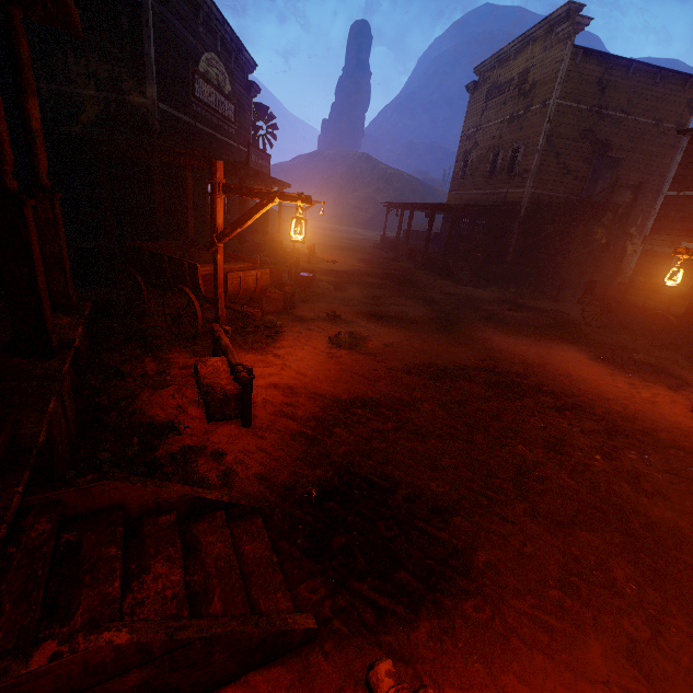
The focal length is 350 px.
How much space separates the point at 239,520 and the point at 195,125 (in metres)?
14.2

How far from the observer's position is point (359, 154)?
69133mm

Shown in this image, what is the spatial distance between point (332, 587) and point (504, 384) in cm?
564

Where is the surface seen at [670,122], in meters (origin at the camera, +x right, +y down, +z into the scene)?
(16.82, -11.65, 18.20)

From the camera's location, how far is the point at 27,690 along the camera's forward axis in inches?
62.5

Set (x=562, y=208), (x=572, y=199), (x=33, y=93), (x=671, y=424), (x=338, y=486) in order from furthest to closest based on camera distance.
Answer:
1. (x=572, y=199)
2. (x=562, y=208)
3. (x=671, y=424)
4. (x=33, y=93)
5. (x=338, y=486)

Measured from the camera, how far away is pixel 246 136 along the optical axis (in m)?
18.4

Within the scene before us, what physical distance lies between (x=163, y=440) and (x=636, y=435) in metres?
7.50

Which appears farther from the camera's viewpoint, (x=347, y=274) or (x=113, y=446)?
(x=347, y=274)

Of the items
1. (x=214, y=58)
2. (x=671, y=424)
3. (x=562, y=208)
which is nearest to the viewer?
(x=671, y=424)

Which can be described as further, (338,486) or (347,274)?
(347,274)

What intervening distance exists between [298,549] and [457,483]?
2141 mm

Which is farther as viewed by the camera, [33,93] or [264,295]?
[264,295]

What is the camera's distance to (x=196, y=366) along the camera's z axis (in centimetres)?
539

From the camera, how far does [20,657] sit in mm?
1591

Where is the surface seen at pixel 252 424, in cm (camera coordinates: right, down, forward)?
(-132, 109, 491)

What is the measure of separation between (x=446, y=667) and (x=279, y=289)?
9216mm

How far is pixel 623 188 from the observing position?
19205 mm

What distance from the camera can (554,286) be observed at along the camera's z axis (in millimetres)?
20519

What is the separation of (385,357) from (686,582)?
5.45m

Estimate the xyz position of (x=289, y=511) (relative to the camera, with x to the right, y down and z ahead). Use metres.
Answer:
(-0.59, 1.71, 3.63)

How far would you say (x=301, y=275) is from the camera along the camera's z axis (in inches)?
495

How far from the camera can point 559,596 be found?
10.4ft
